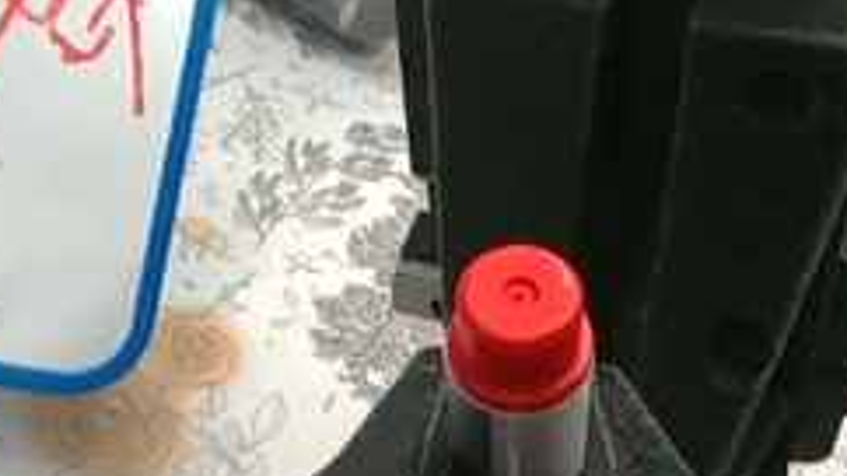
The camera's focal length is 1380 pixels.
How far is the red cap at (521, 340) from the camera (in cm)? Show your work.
Actual size ~ 1.2 cm
Endpoints: (521, 246), (521, 411)
Size in pixels = 411 - 246 = 165 px
Depth = focal length * actual size / size in pixels = 1380 * 1.2 / 165 = 10.0 cm
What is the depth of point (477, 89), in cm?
16.0
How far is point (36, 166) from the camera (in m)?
0.340
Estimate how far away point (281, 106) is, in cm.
51.0
